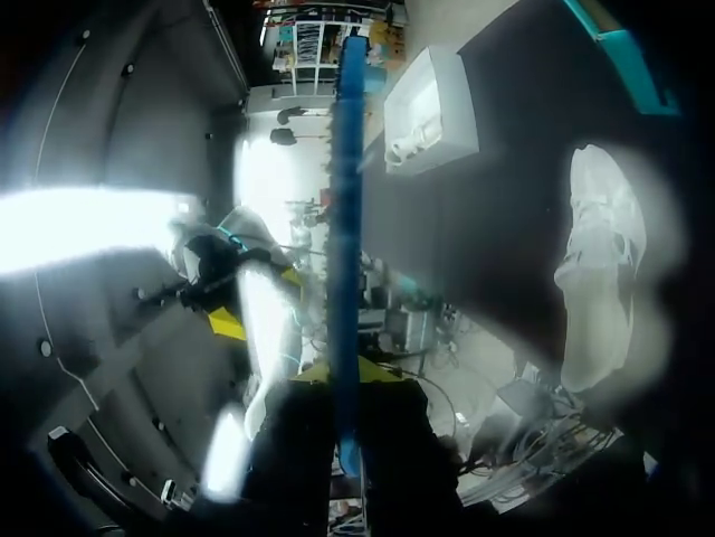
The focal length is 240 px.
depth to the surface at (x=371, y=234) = 1.38 meters
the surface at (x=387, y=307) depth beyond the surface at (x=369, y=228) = 1.10 meters
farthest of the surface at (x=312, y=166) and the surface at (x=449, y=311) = the surface at (x=312, y=166)
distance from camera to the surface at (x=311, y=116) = 4.18 meters
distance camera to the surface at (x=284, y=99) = 4.00 meters
